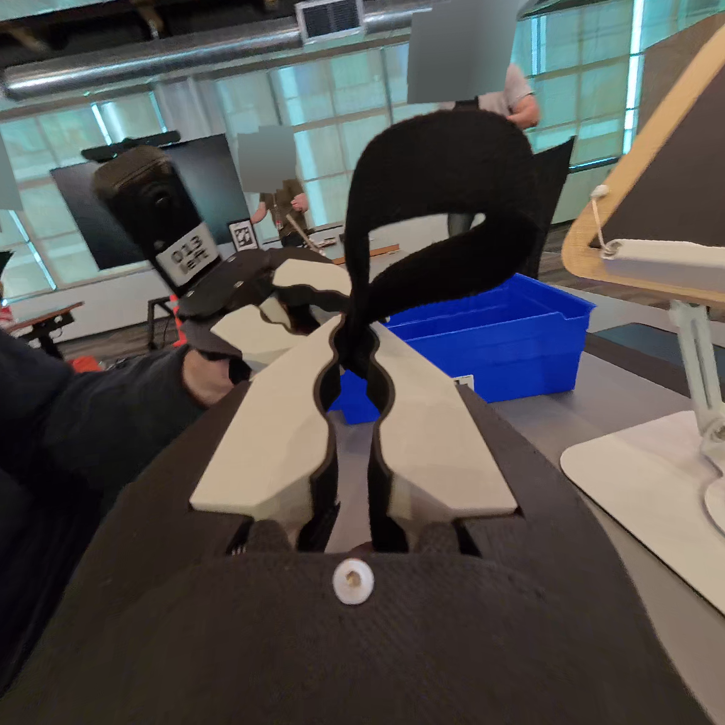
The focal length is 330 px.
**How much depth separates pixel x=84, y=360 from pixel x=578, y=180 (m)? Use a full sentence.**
The depth gap between pixel x=84, y=360 and the farther pixel x=578, y=180 is 2.09 m.

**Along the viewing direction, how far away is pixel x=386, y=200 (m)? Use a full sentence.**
The depth of pixel x=386, y=200 is 0.08 m.

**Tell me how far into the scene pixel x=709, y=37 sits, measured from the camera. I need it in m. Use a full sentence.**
Looking through the camera, pixel x=709, y=37 is about 2.37 m away.

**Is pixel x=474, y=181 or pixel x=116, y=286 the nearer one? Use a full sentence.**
Out of pixel x=474, y=181 and pixel x=116, y=286, closest to the camera is pixel x=474, y=181.

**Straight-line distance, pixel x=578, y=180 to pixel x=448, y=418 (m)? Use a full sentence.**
The distance separating pixel x=578, y=180 and pixel x=448, y=418 is roughly 6.32 m.

